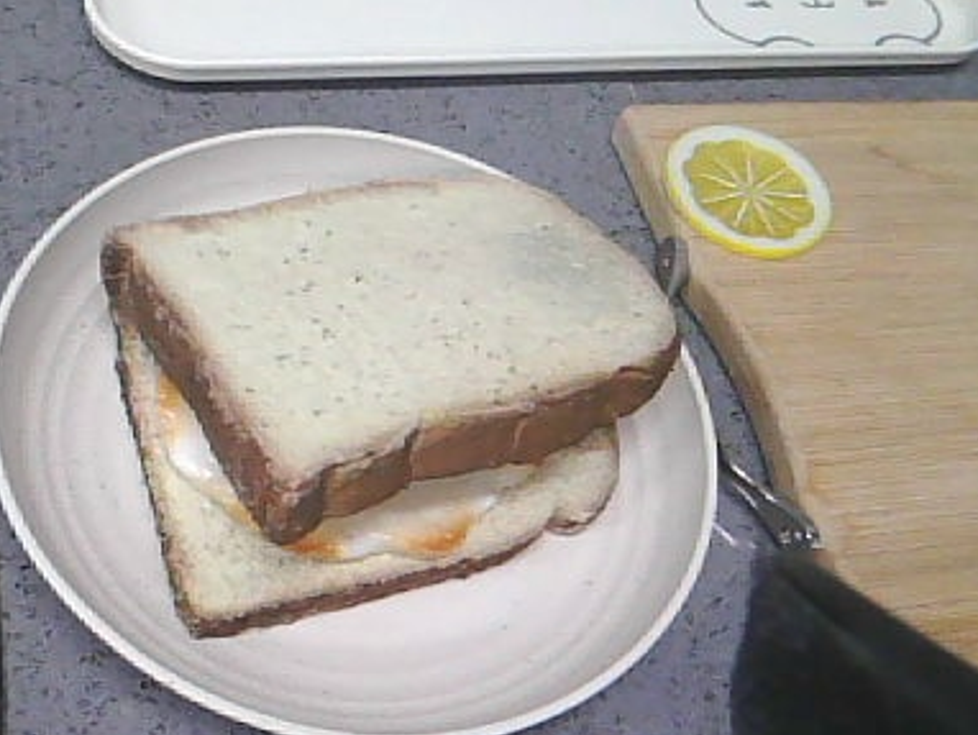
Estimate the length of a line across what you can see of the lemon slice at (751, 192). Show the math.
Real size ≈ 6.0 cm
Opposite edges: (665, 158), (827, 223)
Size in pixels = sqrt((827 - 665)^2 + (223 - 158)^2) = 175 px
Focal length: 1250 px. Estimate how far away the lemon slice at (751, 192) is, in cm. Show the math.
Depth = focal length * real size / size in pixels = 1250 * 6.0 / 175 = 42.9 cm
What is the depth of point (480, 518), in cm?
32.7
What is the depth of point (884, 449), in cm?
37.4
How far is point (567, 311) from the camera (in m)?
0.34
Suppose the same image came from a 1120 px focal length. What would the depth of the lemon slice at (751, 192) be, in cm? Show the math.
Depth = focal length * real size / size in pixels = 1120 * 6.0 / 175 = 38.4 cm
